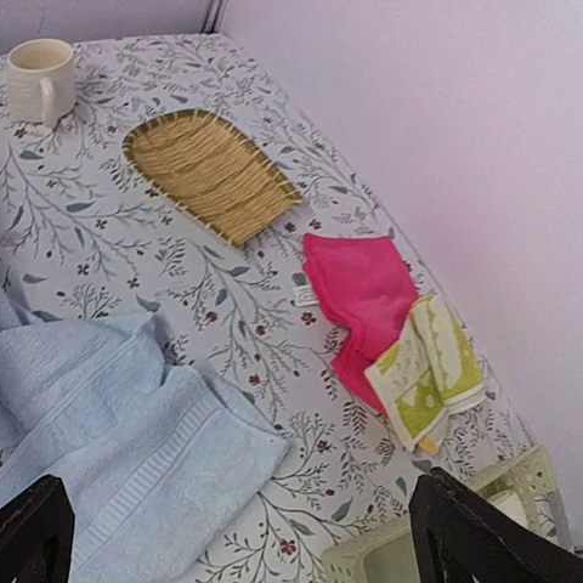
Tapping the yellow-green towel at (426, 377) on its left edge sends it which way, away from the centre or toward the centre of the image?
Away from the centre.
Does dragging the blue towel at (159, 450) rightward take it away from the middle of the image?
No.
